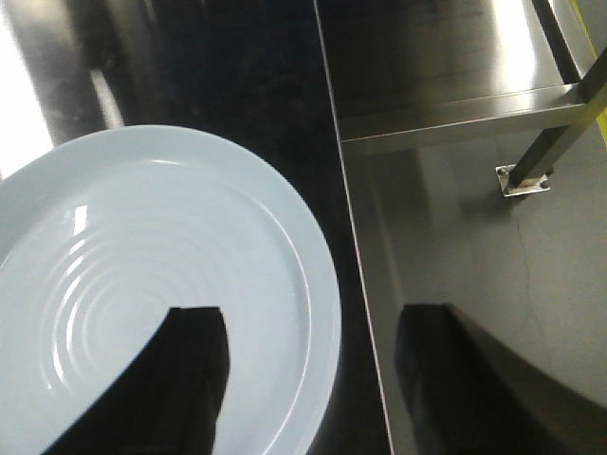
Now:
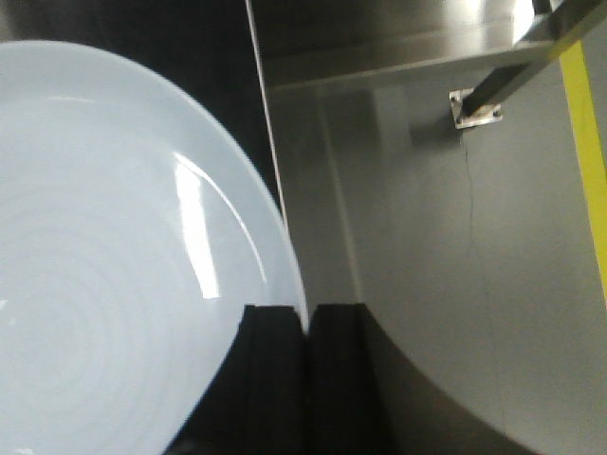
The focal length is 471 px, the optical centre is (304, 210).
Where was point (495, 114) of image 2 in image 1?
[542, 185]
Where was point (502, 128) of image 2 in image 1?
[551, 198]
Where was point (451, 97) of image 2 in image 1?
[498, 170]
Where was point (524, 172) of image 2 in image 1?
[578, 244]
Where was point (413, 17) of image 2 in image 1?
[455, 86]
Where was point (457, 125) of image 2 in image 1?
[506, 195]
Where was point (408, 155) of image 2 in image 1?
[458, 225]
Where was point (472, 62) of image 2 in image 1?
[511, 122]
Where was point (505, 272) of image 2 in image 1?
[566, 345]
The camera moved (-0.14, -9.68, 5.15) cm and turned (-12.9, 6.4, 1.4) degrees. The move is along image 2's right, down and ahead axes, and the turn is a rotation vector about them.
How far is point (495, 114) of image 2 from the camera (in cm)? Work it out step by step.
In image 1: (542, 185)
Lens distortion: small
With the camera's turn undone = (542, 185) rotated by (12.9, -6.4, -1.4) degrees = (485, 74)
Disparity in y = 74 - 114 = -40 px
Pixels from centre = 74 - 210 = -136 px
Depth = (focal length * move down - pixels from centre * move ahead) / disparity = (471 * (-9.68) - (-136) * 5.15) / (-40) = (-4559.28 - (-700.4)) / (-40) = -3858.88 / (-40) = 96.5 cm
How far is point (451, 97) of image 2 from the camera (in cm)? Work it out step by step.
In image 1: (498, 170)
Lens distortion: small
With the camera's turn undone = (498, 170) rotated by (12.9, -6.4, -1.4) degrees = (444, 59)
Disparity in y = 59 - 97 = -38 px
Pixels from centre = 59 - 210 = -151 px
Depth = (focal length * move down - pixels from centre * move ahead) / disparity = (471 * (-9.68) - (-151) * 5.15) / (-38) = (-4559.28 - (-777.65)) / (-38) = -3781.63 / (-38) = 99.5 cm
